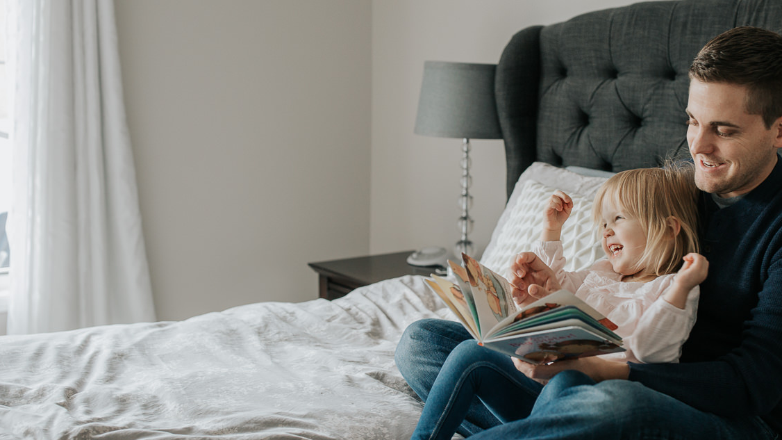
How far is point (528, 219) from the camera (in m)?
1.957
